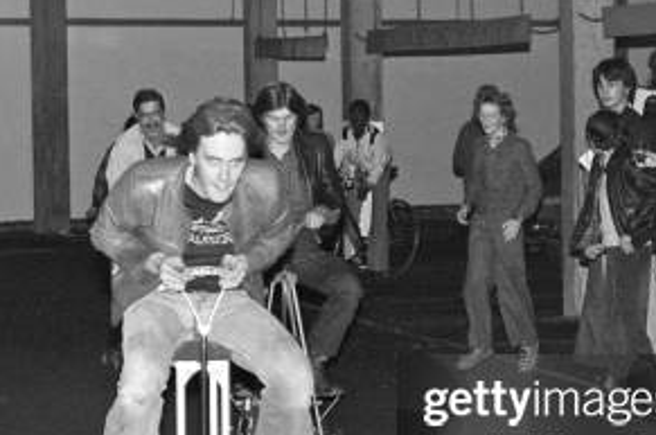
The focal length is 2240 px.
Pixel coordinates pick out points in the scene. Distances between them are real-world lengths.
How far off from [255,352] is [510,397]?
541 centimetres

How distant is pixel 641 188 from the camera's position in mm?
11291

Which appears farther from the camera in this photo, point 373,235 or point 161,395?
point 373,235

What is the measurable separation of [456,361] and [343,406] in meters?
2.23

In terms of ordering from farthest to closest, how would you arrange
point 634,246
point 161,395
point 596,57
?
point 596,57, point 634,246, point 161,395

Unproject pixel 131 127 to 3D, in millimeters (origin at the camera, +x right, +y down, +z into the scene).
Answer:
(-1239, -570, 14131)

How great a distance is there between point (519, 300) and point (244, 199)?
593 centimetres

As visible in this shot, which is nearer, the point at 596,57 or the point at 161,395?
the point at 161,395

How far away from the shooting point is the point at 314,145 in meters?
11.1

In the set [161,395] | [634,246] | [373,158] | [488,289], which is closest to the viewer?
[161,395]

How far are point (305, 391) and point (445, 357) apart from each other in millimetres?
7218

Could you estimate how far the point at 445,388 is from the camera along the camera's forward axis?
13267mm

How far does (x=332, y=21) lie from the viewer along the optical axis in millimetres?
32067

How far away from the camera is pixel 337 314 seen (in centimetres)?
1143

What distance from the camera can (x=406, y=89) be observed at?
108 ft

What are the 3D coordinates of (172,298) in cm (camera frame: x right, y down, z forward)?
(-51, 27, 736)

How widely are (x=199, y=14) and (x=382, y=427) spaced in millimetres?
20654

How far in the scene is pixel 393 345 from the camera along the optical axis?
49.4ft

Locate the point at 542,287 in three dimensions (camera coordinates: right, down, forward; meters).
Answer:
(1.94, 0.63, 20.31)

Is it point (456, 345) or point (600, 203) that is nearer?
point (600, 203)

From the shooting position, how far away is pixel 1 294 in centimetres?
1986

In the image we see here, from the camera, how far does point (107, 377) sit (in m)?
13.4

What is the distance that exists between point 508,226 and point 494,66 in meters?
20.5
